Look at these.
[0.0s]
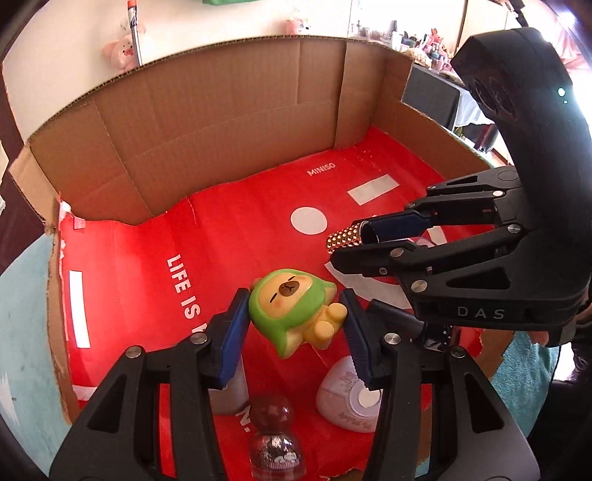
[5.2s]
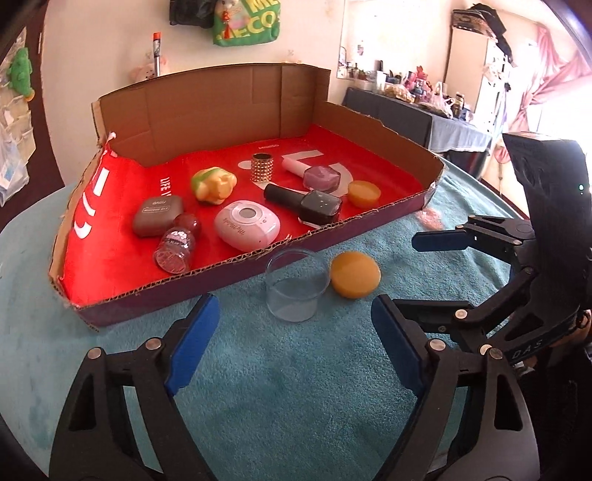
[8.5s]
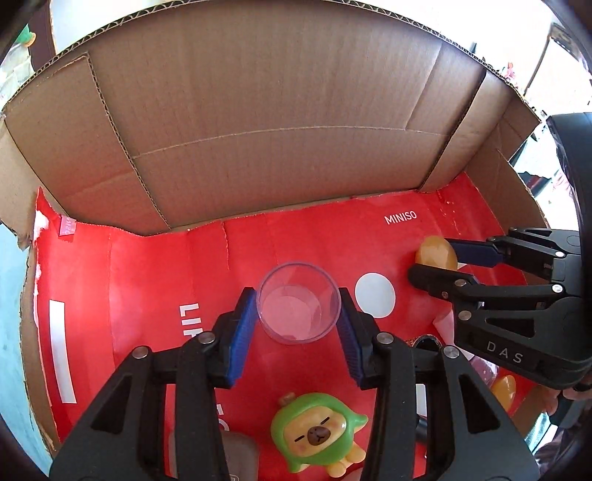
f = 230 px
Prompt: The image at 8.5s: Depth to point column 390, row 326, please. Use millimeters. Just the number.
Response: 130

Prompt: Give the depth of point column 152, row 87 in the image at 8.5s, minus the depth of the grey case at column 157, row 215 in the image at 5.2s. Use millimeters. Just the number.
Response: -117

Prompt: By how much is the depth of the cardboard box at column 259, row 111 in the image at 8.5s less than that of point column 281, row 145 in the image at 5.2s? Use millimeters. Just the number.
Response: 265

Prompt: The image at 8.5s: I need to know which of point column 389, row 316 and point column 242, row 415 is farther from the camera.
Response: point column 389, row 316

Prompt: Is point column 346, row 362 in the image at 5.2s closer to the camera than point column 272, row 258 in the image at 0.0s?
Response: yes

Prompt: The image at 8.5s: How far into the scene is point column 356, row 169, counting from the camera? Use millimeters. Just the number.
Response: 147

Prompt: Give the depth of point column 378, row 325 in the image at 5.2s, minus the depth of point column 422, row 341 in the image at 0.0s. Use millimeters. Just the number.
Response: -20

